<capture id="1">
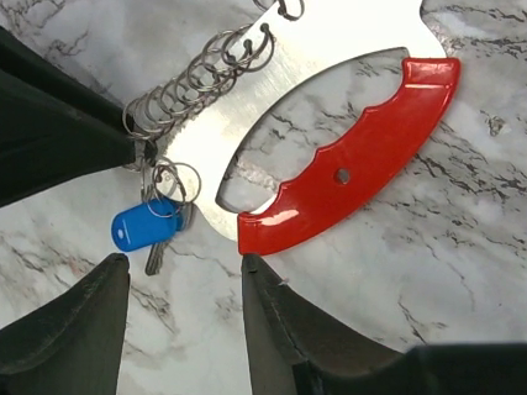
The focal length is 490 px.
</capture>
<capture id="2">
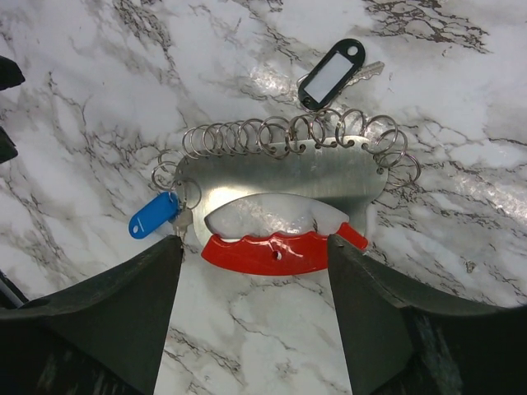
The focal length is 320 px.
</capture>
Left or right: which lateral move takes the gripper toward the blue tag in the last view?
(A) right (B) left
(B) left

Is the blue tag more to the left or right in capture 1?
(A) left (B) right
(A) left

